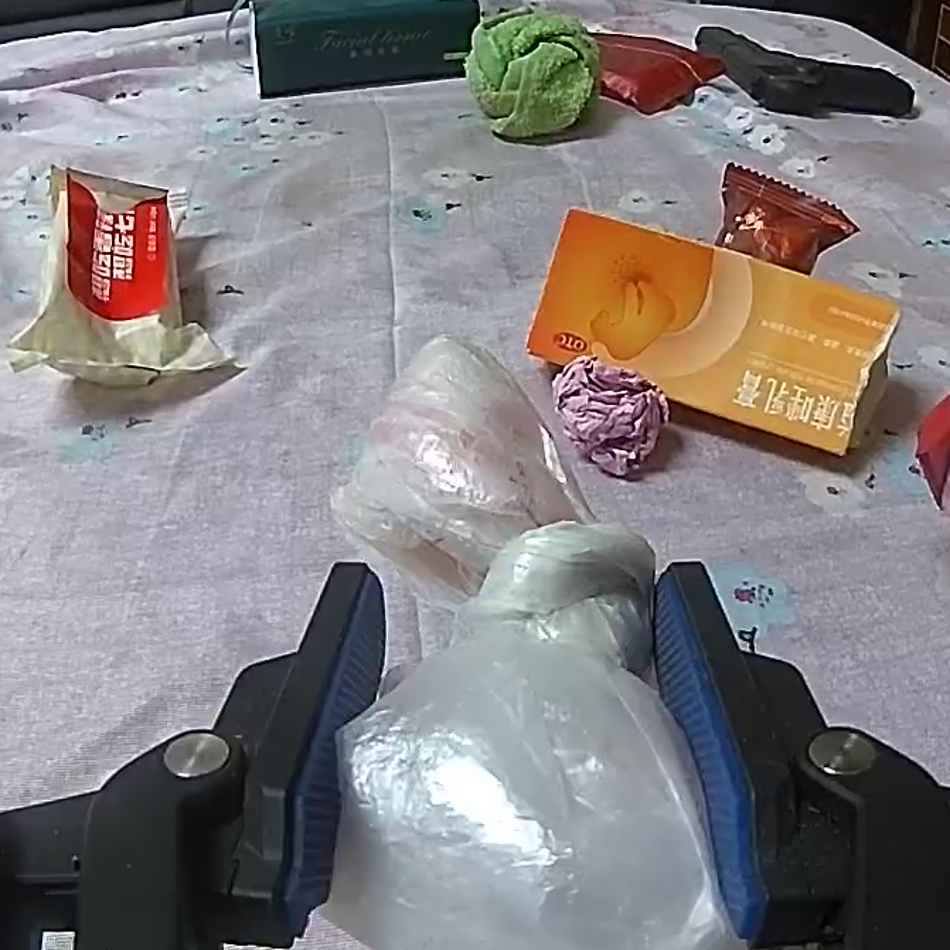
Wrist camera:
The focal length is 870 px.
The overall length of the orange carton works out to 10.4 cm.
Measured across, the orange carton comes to 4.6 cm.
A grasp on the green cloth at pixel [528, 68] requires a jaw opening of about 7.2 cm.
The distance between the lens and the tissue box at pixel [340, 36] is 50.3 cm.
